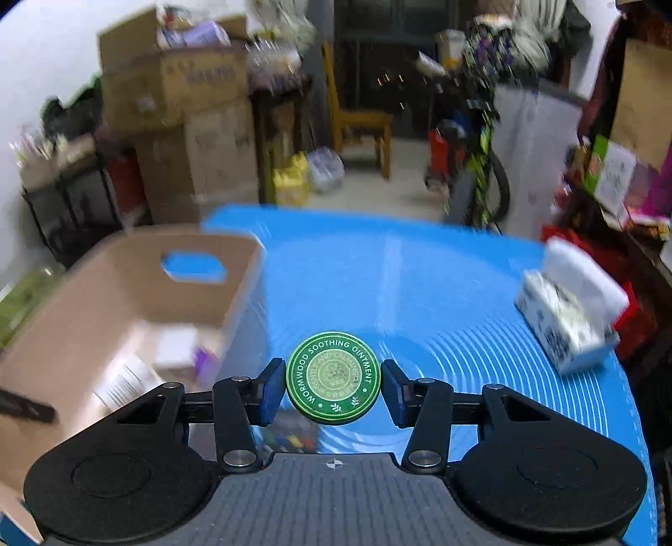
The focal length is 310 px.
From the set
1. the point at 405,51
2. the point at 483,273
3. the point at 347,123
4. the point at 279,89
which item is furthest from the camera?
the point at 405,51

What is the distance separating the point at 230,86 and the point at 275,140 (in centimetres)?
50.8

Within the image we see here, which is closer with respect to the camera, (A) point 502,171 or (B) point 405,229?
(B) point 405,229

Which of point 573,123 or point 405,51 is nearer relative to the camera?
point 573,123

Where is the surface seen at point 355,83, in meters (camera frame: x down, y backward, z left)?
(-2.015, -2.466, -0.209)

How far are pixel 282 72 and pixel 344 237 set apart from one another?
1112 mm

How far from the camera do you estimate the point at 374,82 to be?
245.8 centimetres

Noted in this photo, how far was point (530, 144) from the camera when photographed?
1.034 meters

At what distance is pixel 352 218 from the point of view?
1.779 feet

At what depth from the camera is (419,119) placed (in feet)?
8.687

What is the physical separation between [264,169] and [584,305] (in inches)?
48.08

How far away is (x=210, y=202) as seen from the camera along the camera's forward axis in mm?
932

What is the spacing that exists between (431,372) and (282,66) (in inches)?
55.69

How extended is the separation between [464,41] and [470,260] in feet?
7.233

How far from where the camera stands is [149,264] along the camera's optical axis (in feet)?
1.006

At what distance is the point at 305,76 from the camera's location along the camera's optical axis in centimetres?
130.5

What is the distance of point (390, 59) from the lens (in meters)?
2.266

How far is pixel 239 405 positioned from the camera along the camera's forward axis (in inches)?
3.13

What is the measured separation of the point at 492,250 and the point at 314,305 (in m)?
0.313

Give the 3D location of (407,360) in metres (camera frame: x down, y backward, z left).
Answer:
(0.064, -0.308, -0.074)

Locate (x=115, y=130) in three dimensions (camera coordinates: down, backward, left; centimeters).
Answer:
(-49.4, -66.4, 64.5)

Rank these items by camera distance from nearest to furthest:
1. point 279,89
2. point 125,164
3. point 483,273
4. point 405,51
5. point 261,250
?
point 261,250, point 483,273, point 125,164, point 279,89, point 405,51

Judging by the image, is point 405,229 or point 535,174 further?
point 535,174
